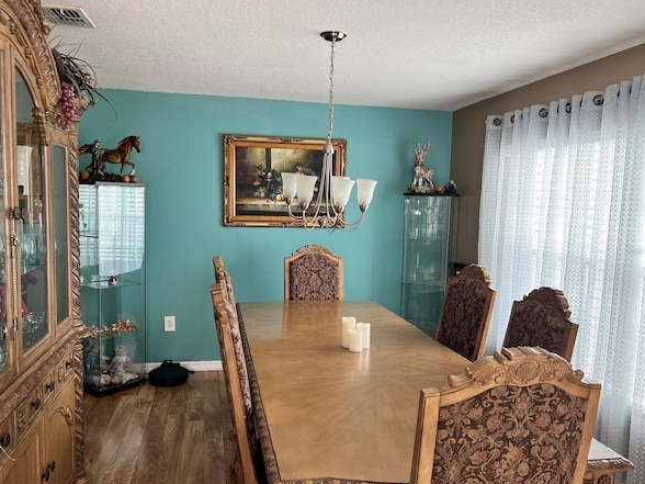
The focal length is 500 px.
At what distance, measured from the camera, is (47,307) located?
2.02 meters

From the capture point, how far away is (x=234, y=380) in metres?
1.73

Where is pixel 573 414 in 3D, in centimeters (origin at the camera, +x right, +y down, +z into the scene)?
(60, 41, 120)

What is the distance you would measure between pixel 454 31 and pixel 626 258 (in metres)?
1.48

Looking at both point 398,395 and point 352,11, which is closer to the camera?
point 398,395

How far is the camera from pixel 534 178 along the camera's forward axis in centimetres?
345

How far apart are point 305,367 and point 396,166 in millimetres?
2805

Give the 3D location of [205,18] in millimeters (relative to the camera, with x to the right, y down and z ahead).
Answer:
(-557, -1066, 2385)

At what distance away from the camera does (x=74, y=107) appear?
7.43 ft

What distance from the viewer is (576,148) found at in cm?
304

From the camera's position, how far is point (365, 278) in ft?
15.1

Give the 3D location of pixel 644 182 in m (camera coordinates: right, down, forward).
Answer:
(1.64, -0.30, 2.57)

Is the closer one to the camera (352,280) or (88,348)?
(88,348)

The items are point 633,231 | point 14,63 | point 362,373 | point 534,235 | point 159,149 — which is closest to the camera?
point 14,63

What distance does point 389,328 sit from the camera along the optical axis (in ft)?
9.50

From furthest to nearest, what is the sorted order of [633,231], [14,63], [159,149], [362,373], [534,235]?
[159,149] → [534,235] → [633,231] → [362,373] → [14,63]

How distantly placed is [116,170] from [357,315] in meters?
2.31

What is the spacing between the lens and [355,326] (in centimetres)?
249

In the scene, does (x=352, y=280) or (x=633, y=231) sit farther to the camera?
(x=352, y=280)

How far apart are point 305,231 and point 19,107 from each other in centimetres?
289

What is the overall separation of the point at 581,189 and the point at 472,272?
832 mm

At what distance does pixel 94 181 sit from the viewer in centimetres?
373

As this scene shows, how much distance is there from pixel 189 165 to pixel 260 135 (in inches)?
25.7
